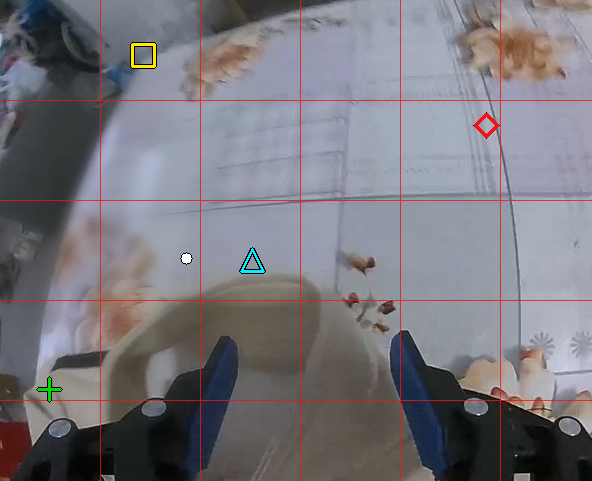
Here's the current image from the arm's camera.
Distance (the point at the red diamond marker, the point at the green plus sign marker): 39.9 centimetres.
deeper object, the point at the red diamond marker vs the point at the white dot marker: The point at the white dot marker.
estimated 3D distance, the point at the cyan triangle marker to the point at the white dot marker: 5.5 centimetres.
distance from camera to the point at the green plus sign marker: 22.4 centimetres.
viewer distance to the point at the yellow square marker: 119.4 centimetres.
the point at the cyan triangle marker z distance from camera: 21.0 centimetres.
